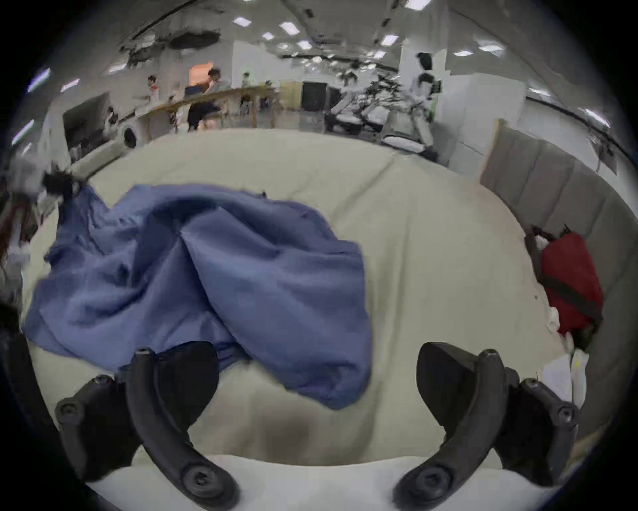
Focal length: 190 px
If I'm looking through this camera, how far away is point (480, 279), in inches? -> ~8.3 inches.
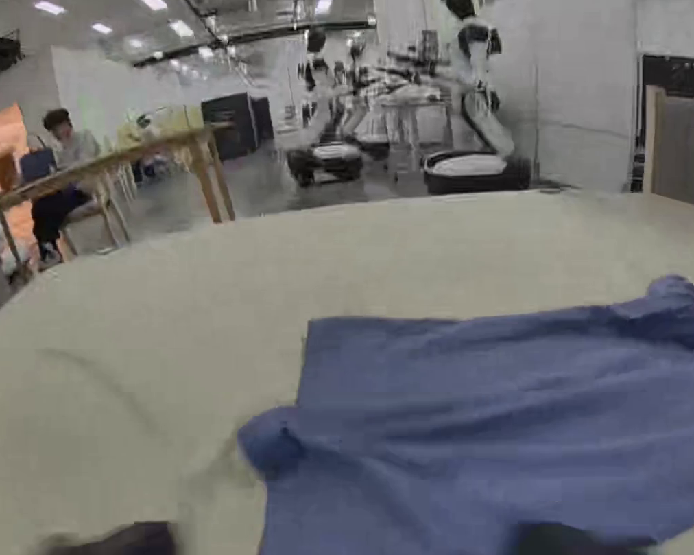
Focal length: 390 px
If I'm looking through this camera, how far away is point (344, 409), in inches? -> ~12.0 inches.
